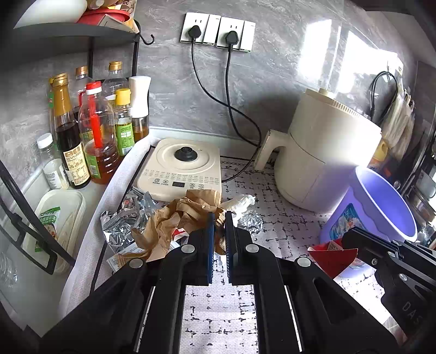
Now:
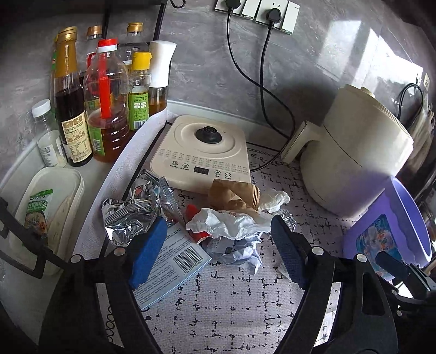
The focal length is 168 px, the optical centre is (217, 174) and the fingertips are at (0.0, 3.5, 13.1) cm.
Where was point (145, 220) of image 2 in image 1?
[132, 223]
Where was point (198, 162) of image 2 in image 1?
[176, 178]
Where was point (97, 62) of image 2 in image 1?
[87, 102]
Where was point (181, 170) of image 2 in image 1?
[161, 186]
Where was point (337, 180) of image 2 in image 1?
[304, 179]
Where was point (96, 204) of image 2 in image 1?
[96, 216]
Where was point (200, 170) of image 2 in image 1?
[178, 184]
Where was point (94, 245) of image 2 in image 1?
[95, 247]
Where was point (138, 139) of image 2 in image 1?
[126, 163]
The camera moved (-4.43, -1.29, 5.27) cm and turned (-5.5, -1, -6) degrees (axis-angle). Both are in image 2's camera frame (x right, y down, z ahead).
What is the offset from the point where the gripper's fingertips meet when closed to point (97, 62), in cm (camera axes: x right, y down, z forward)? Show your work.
In image 1: (87, 102)
Lens distortion: too large to triangulate
Depth by eye ≈ 15.4 cm
Right of the camera ≈ -17.6 cm
Down from the camera ≈ -16.4 cm
Offset = (right, down, depth) − fingertips = (-17.6, -16.4, 15.4) − (0.0, 3.5, 13.1) = (-17.6, -19.9, 2.3) cm
Between the fingers? no
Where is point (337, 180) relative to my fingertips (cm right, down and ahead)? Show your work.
In image 1: (304, 179)
Lens distortion: too large to triangulate
Depth by eye ≈ 26.5 cm
Right of the camera ≈ 23.2 cm
Down from the camera ≈ 1.2 cm
Offset = (right, down, depth) − fingertips = (23.2, 1.2, 26.5) − (0.0, 3.5, 13.1) = (23.2, -2.3, 13.4) cm
Between the fingers? no
